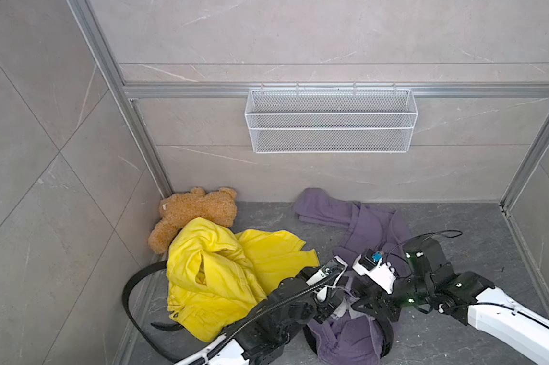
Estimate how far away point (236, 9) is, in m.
0.795
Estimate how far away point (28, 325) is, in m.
0.667
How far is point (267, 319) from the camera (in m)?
0.599
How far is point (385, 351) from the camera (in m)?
0.816
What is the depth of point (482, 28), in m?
0.830
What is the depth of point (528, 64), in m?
0.902
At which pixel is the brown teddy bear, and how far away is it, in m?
(220, 206), 1.088 m
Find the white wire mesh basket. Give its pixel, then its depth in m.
(287, 127), 0.951 m
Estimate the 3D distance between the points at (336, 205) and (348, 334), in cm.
46.9
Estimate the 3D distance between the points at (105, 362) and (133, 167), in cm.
54.4
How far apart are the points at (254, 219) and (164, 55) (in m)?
0.530
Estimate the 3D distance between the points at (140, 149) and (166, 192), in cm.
17.8
